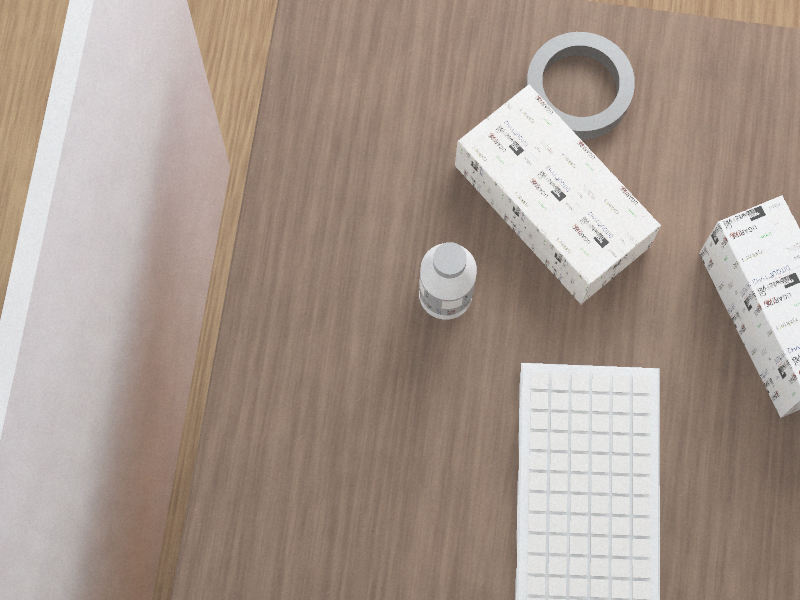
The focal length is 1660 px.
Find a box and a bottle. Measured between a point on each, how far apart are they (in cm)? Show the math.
Box: at (555, 194), depth ≈ 154.8 cm
Bottle: at (447, 280), depth ≈ 149.3 cm
Difference in the image plane ≈ 13.0 cm
Depth difference = 154.8 - 149.3 = 5.5 cm
Distance = √(difference in the image plane² + depth difference²) = √(13.0² + 5.5²) = 14.1 cm
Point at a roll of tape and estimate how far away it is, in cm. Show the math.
Pixel: (602, 55)
Edge pixels: (546, 42), (623, 115)
Size in the image = √((623 - 546)² + (115 - 42)²) = 106 px
True size ≈ 10.7 cm
Depth = focal length × true size / size in the image = 1660 × 10.7 / 106 = 167.6 cm
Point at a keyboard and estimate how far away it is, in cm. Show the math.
Pixel: (588, 483)
Edge pixels: (518, 481), (659, 481)
Size in the image = 659 - 518 = 141 px
True size ≈ 13.0 cm
Depth = focal length × true size / size in the image = 1660 × 13.0 / 141 = 153.0 cm
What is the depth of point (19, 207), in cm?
232.2
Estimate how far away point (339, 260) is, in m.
1.60
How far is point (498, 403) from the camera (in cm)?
156.1
